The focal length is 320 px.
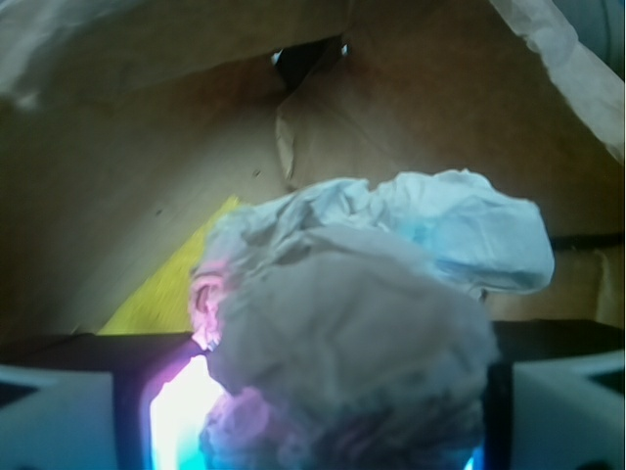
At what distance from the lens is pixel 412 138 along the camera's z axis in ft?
0.619

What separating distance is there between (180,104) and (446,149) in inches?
5.77

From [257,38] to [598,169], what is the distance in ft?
0.493

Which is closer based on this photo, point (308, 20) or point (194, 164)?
point (308, 20)

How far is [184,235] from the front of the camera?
16.4cm

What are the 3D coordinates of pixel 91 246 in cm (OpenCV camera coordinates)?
(-9.5, 0.3, 14.5)

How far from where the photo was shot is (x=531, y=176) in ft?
0.504

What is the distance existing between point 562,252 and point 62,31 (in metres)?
0.219

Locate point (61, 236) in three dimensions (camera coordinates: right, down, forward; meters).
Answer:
(-0.102, -0.001, 0.134)

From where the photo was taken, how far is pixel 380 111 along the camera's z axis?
0.183 meters

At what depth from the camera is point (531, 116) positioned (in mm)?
133

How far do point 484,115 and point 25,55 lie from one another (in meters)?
0.177

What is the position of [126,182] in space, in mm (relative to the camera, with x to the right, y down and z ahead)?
(-81, -27, 150)

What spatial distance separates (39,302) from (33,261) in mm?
20

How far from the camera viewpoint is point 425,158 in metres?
0.192

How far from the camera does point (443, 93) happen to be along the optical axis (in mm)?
155

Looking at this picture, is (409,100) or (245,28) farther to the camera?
(409,100)

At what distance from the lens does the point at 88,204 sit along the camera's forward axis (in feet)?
0.455

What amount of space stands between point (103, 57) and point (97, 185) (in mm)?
60

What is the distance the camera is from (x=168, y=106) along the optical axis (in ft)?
0.489

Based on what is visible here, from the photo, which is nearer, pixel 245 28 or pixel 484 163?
pixel 245 28
